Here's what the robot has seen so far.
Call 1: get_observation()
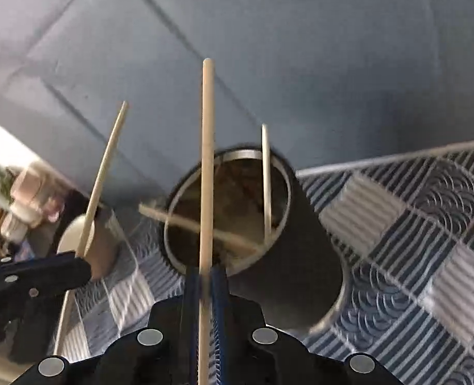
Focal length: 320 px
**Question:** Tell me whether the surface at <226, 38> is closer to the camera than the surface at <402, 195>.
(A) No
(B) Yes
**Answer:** B

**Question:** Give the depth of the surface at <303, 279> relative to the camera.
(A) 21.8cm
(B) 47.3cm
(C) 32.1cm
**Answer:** A

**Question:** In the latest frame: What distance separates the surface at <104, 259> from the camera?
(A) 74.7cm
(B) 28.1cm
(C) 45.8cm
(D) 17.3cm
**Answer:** C

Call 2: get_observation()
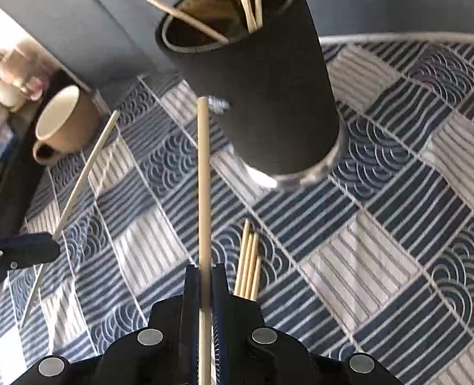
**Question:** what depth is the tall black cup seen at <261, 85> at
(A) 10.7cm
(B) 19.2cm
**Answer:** B

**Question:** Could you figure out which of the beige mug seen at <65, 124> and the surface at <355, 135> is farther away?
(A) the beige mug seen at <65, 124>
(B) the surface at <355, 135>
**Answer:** A

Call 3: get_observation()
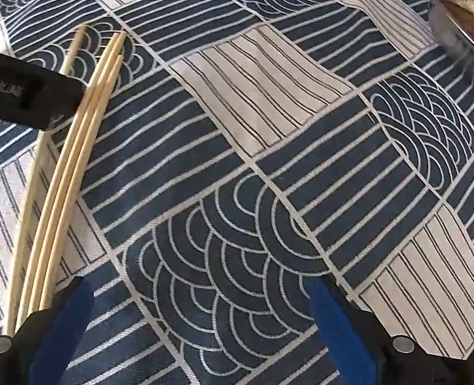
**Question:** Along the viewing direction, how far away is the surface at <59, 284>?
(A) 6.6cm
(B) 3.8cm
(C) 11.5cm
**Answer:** C

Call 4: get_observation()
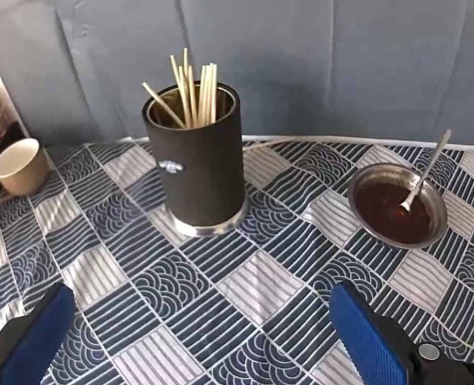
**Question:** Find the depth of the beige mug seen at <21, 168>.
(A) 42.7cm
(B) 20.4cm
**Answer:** A

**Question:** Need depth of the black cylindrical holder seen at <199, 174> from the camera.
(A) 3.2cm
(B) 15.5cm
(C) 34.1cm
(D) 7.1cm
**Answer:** C

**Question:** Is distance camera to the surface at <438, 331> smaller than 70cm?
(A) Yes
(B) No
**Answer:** A

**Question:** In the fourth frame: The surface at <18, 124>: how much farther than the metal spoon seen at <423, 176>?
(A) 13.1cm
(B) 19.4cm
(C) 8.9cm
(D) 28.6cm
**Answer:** A

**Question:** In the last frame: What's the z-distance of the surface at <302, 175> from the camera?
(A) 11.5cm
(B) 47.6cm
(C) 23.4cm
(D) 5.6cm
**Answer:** B

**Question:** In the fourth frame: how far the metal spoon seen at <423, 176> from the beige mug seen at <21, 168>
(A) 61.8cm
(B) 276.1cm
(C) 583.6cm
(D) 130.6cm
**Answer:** A

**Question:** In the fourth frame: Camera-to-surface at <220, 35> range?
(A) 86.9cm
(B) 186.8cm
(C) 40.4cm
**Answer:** C

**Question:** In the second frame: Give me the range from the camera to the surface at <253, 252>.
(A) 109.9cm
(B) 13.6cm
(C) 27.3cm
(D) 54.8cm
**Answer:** C

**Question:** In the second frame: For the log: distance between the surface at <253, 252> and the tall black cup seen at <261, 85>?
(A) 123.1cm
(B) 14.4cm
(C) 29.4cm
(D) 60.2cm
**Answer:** B

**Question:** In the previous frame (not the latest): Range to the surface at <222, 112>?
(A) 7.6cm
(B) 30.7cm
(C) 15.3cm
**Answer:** C

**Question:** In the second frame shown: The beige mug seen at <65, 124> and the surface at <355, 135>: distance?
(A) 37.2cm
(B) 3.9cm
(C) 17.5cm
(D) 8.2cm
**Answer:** A

